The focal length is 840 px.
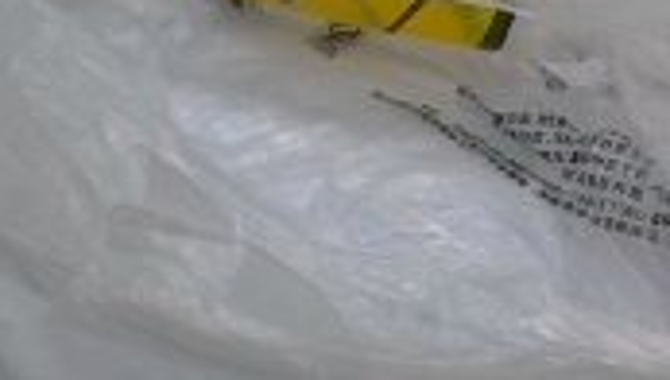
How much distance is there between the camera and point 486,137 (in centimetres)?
23.9

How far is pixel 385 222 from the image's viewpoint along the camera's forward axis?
0.723 feet

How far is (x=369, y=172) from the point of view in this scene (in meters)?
0.233

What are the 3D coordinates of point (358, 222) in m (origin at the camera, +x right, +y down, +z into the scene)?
(0.006, 0.009, 0.221)

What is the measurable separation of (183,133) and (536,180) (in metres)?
0.099

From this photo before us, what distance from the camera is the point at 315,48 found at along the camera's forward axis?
26.3cm

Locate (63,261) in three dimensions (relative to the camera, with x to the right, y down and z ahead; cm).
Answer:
(-7.0, 1.9, 21.2)

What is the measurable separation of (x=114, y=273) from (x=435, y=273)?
0.079 m

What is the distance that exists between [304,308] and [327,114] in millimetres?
67

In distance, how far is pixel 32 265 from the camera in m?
0.213

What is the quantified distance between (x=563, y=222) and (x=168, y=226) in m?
0.100

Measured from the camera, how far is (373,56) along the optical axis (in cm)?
26.1

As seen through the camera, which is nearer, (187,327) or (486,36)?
(187,327)

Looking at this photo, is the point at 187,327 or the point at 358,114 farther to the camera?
the point at 358,114

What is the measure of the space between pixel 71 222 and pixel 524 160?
0.122 m

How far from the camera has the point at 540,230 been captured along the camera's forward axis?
0.216m

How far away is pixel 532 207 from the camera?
22.1 cm

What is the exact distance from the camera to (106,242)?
0.214 metres

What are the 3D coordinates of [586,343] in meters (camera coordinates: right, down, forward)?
(0.055, 0.034, 0.194)
